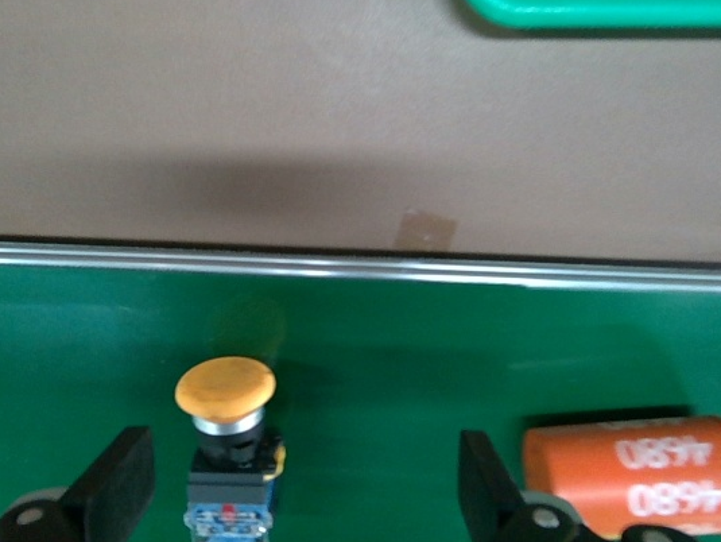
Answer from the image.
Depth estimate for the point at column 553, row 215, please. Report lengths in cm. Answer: The camera is 27.8 centimeters from the point at column 553, row 215.
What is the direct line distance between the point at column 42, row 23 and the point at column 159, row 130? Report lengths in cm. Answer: Around 7.4 centimeters.
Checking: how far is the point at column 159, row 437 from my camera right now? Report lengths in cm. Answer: Maybe 23.7 centimeters.
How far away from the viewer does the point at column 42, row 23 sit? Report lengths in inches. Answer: Around 9.6 inches.
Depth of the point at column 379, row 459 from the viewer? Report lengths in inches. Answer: Roughly 9.6 inches from the viewpoint.
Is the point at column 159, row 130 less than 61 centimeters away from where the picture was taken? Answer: Yes.
